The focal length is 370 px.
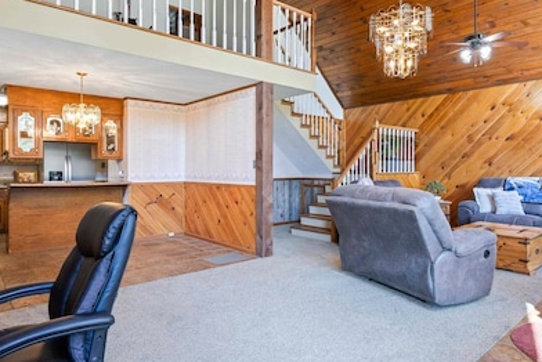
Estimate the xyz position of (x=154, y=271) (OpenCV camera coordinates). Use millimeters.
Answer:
(-1325, 1015, 4351)

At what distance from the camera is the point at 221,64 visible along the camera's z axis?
4.28m

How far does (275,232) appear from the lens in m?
6.72

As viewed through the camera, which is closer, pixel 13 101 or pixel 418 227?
pixel 418 227

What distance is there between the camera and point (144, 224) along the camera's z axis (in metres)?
6.25

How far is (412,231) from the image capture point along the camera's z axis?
3.04 m

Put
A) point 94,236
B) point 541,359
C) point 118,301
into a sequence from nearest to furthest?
point 94,236 < point 541,359 < point 118,301

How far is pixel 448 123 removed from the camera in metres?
6.96

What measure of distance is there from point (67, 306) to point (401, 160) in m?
6.44

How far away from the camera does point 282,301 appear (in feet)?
11.0

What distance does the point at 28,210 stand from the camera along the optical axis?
5.24 metres

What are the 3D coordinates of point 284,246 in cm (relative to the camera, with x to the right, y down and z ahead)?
(21, 95, 554)

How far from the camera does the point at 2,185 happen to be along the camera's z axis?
649 centimetres

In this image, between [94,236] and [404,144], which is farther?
[404,144]

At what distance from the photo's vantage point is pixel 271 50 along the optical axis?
485cm

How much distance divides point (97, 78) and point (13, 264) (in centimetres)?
246

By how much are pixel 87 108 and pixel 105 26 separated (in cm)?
193

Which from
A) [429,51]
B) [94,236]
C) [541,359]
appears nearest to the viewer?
[94,236]

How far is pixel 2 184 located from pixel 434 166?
8051mm

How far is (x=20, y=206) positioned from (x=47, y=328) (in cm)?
465

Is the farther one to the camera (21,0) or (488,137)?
(488,137)

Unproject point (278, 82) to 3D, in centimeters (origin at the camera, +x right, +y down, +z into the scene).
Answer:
(11, -135, 485)

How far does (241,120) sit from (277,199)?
2805 mm
